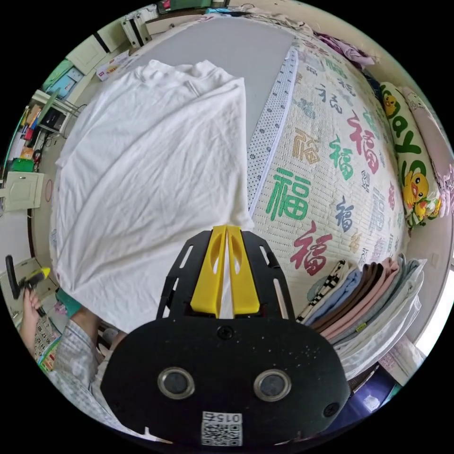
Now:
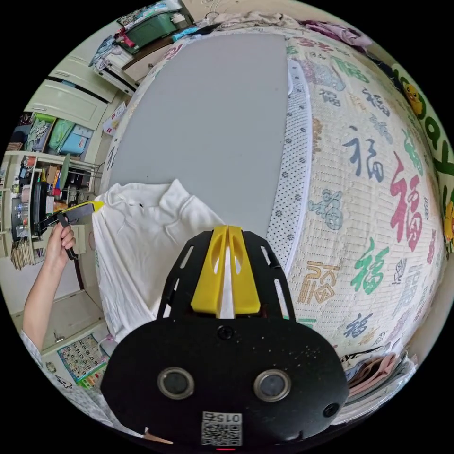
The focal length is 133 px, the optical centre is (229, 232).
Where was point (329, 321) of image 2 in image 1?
[313, 194]
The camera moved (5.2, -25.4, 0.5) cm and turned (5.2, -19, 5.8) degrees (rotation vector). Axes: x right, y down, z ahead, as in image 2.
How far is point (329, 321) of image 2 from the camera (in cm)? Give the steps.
In image 1: (313, 194)
Lens distortion: too large to triangulate
Depth: about 17.8 cm
